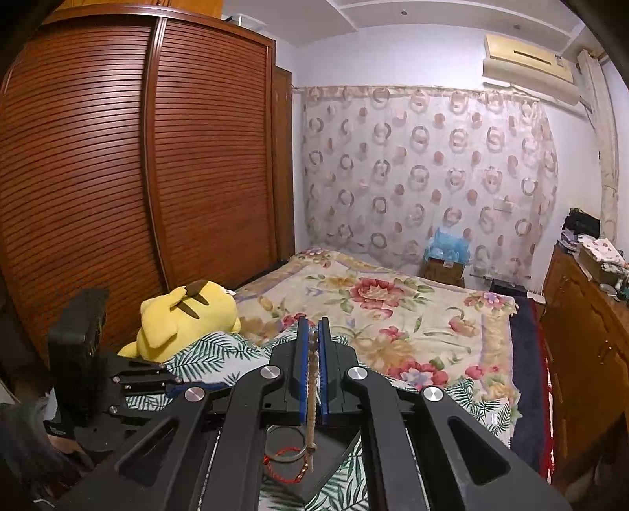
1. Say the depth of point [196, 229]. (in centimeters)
97.4 centimeters
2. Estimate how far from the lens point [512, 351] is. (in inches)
27.9 inches
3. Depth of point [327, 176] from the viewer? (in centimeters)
214.3 centimeters
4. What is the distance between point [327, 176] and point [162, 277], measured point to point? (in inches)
67.4 inches
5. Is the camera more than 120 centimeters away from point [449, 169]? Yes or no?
yes
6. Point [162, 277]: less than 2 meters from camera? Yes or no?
yes
